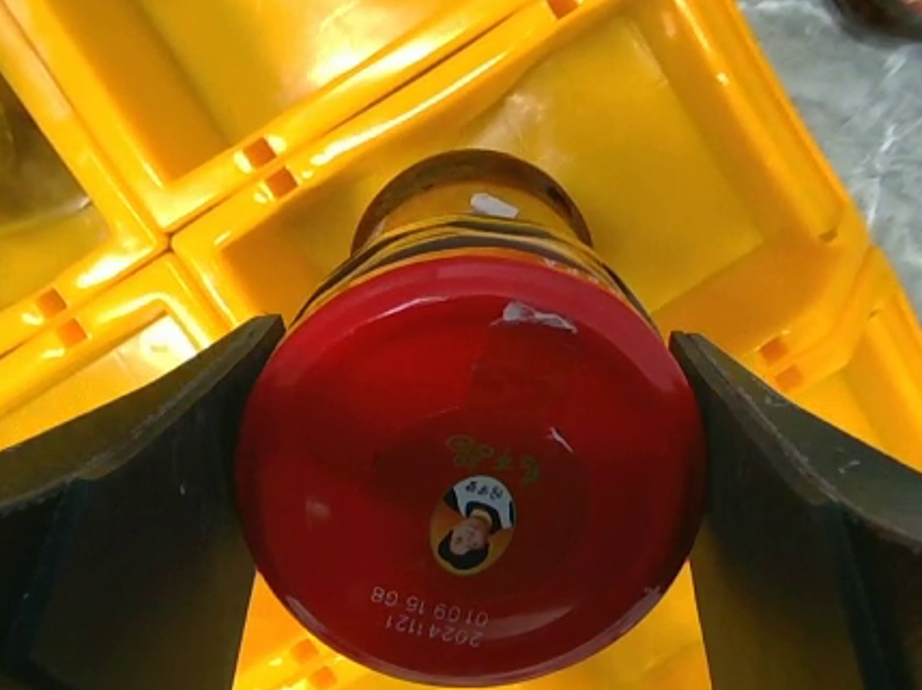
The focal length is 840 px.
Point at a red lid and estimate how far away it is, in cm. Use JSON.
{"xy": [471, 461], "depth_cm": 11.0}
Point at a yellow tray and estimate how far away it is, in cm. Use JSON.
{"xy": [205, 48], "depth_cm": 29.0}
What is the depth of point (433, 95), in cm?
22.2
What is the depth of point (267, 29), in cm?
29.0
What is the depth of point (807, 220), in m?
0.26
